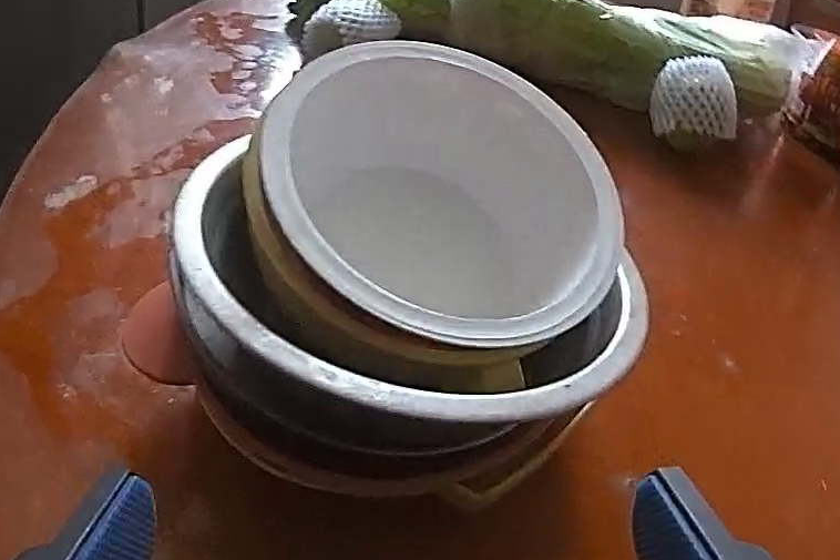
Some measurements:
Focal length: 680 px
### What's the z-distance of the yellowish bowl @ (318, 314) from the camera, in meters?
0.173 meters

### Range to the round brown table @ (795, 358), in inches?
11.7 inches

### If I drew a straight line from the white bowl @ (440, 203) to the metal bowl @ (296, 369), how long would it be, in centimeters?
10.9 centimeters

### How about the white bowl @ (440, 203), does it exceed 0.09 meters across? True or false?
true

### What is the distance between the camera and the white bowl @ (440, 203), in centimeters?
24.1 centimeters

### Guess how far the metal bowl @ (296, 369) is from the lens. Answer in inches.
6.0 inches

